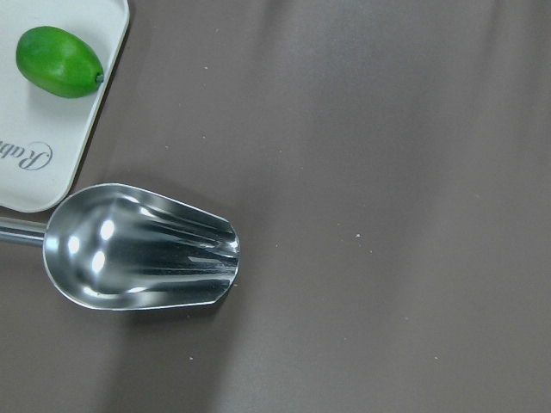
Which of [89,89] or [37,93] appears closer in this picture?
[89,89]

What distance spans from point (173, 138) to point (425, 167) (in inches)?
8.83

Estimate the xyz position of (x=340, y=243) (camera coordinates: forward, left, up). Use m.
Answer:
(0.345, -0.055, -0.033)

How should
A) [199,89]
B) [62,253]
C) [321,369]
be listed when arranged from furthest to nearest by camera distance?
[199,89]
[321,369]
[62,253]

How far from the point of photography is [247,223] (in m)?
0.348

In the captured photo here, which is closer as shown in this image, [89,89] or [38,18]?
[89,89]

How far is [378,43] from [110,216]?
278 millimetres

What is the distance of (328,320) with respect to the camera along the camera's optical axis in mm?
340

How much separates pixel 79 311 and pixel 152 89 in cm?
20.6

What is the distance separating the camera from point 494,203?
0.345 meters

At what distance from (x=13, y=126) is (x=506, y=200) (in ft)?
1.449

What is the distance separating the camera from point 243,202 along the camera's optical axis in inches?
13.77

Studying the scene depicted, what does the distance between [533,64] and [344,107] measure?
0.568 ft

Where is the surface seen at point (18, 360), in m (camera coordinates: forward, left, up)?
(0.341, 0.222, -0.134)

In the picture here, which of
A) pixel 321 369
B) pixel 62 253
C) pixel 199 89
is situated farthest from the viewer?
pixel 199 89

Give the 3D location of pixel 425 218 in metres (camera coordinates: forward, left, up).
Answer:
(0.345, -0.129, -0.012)

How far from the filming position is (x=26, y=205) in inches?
13.59

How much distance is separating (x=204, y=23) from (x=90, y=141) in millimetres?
149

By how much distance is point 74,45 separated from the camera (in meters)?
0.321

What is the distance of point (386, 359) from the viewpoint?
33.6 centimetres

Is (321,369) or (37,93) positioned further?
(37,93)

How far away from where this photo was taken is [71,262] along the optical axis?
0.316m

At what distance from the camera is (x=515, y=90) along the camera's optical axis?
35.3 cm
